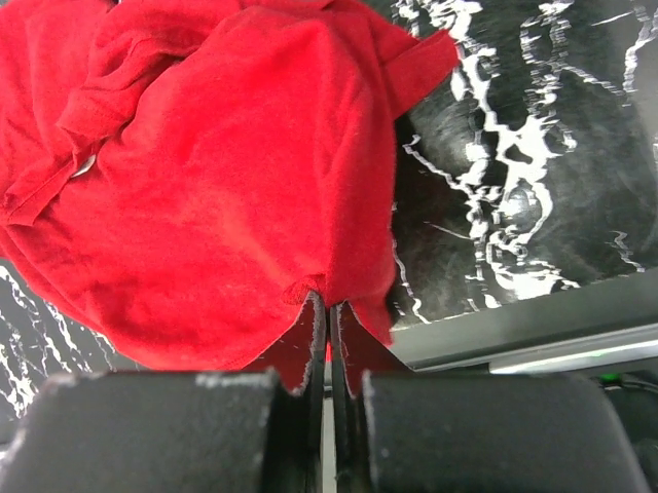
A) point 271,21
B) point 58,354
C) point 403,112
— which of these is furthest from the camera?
point 58,354

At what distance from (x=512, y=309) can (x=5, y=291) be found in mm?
531

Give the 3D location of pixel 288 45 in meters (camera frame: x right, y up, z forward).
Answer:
(-0.025, 0.116, 0.225)

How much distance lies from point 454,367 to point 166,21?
315mm

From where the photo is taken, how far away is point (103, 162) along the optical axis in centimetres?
31.2

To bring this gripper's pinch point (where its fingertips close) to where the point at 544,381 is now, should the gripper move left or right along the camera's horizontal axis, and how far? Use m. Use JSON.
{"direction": "right", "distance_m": 0.020}

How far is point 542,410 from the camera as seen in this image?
3.2 cm

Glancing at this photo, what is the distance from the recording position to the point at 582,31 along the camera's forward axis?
21.4 centimetres

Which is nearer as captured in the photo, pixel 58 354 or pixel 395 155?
pixel 395 155

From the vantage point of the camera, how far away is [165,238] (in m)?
0.337

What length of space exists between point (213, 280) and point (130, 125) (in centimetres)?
13.3

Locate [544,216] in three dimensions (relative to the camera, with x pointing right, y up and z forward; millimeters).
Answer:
(128, 21, 243)

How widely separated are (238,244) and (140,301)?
0.376 ft

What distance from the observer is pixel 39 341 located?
0.460 metres

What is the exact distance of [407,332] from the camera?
0.296 meters

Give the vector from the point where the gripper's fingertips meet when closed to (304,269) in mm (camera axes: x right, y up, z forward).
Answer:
(-19, 6, 140)

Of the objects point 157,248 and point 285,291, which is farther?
point 157,248

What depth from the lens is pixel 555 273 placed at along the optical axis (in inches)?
9.80

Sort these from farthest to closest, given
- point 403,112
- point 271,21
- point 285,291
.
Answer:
1. point 285,291
2. point 403,112
3. point 271,21

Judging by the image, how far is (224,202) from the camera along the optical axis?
0.956ft

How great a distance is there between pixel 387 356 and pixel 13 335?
55.6 cm

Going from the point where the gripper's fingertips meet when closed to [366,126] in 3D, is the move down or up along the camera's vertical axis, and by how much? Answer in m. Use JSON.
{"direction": "up", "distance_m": 0.088}

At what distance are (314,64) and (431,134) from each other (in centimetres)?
8.4

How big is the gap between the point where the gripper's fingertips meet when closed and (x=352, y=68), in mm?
136

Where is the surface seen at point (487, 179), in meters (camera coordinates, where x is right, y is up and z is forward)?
(0.096, 0.045, 0.249)

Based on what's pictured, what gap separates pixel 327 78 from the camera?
0.717ft

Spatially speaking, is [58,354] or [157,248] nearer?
[157,248]
